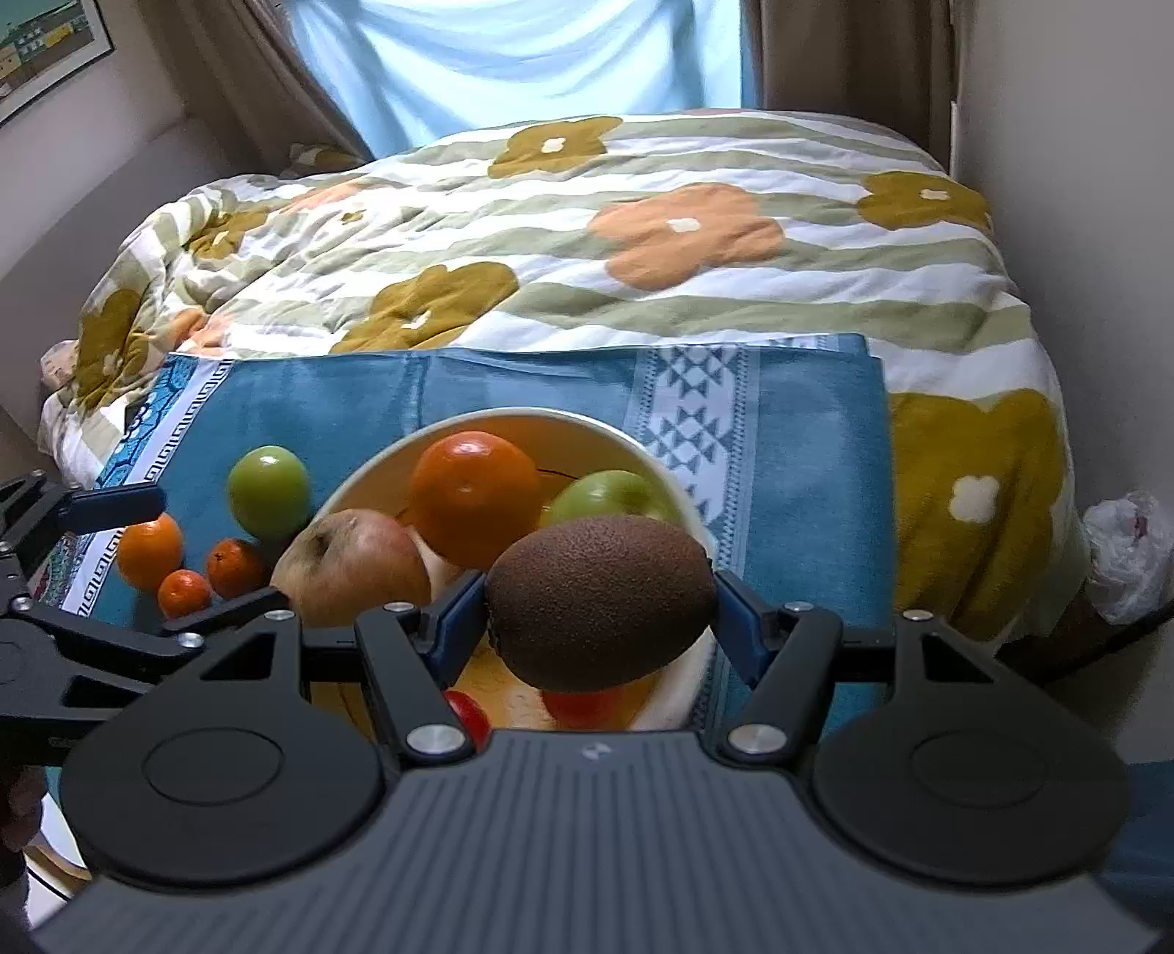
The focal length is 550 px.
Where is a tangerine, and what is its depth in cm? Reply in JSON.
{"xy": [235, 565], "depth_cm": 26.3}
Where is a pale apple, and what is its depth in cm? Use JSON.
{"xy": [352, 565], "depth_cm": 19.6}
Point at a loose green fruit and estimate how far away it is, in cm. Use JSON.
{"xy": [268, 488], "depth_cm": 27.3}
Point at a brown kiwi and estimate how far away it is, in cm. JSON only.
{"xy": [602, 598], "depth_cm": 12.1}
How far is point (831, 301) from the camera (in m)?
0.608
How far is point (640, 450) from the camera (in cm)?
24.5
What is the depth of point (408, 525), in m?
0.281
